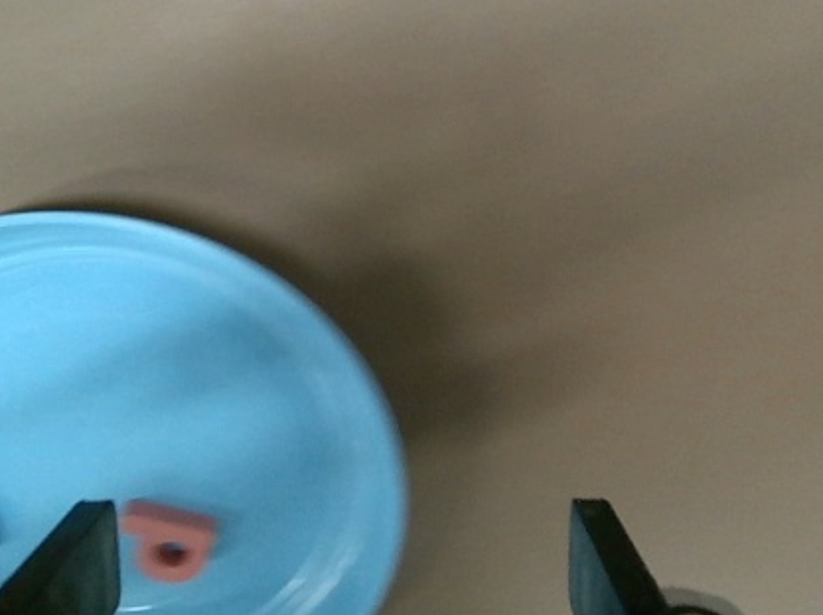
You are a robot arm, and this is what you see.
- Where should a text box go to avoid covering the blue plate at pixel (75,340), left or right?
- right
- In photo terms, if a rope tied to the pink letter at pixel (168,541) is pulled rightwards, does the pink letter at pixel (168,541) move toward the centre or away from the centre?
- toward the centre
